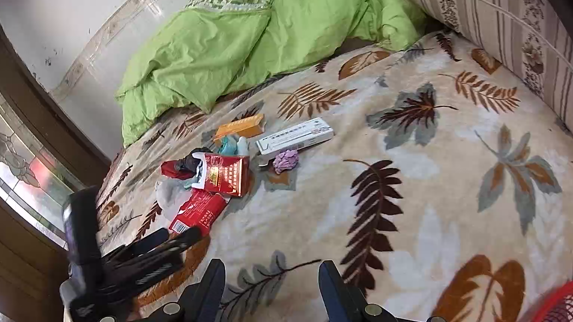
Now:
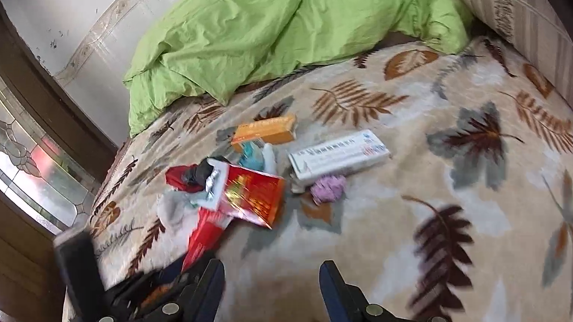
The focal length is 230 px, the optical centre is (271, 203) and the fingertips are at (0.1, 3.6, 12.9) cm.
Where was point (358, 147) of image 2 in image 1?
[308, 130]
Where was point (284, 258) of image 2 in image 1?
[253, 213]
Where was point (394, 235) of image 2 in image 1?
[336, 186]
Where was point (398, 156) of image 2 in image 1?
[341, 133]
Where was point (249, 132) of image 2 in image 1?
[227, 130]
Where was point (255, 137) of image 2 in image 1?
[232, 133]
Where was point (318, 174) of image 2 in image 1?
[277, 150]
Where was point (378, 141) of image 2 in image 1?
[325, 124]
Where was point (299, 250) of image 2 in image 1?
[265, 205]
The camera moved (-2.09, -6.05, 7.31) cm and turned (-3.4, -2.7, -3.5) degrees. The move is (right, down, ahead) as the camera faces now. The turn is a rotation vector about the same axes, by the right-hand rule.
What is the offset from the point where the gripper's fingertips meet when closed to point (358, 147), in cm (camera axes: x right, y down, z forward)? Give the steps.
In image 1: (308, 130)
Lens distortion: too large to triangulate
Depth by eye ≈ 24.1 cm
Right of the camera ≈ 9.8 cm
Down from the camera ≈ -6.4 cm
From the fingertips = (right, down, depth) − fingertips = (9.8, -6.4, 24.1) − (0.1, 3.6, 12.9) = (9.7, -10.0, 11.2) cm
Between the fingers? no
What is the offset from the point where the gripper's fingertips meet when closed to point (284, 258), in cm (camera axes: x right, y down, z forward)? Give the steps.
In image 1: (253, 213)
Lens distortion: small
Without the rotation = (253, 213) rotated by (3.4, 2.7, 3.5) degrees = (264, 199)
Shift in y = 199 − 258 = -59 px
Pixels from centre = 199 − 203 = -4 px
Depth = (focal length × move down − pixels from centre × move ahead) / shift = (230 × (-6.05) − (-4) × 7.31) / (-59) = (-1391.5 − (-29.24)) / (-59) = -1362.26 / (-59) = 23.1 cm
Right of the camera = (x − centre x) × depth / focal length = (284 − 271) × 23.1 / 230 = 1.3 cm
Down from the camera = (y − centre y) × depth / focal length = (258 − 203) × 23.1 / 230 = 5.5 cm
From the fingertips = (right, down, depth) − fingertips = (1.3, 5.5, 23.1) − (0.1, 3.6, 12.9) = (1.2, 1.9, 10.2) cm
Between the fingers? no
